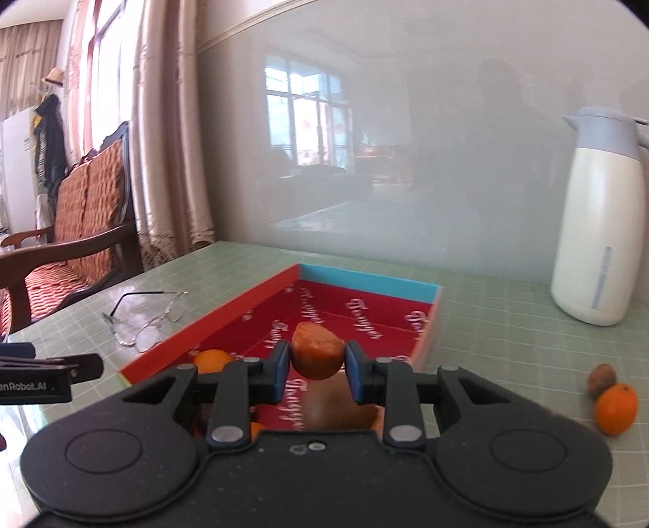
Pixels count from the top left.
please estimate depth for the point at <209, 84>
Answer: 24 inches
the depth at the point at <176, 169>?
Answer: 26 inches
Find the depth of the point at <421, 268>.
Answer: 18 inches
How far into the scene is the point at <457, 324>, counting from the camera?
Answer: 12 inches
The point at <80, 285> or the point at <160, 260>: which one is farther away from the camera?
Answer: the point at <80, 285>
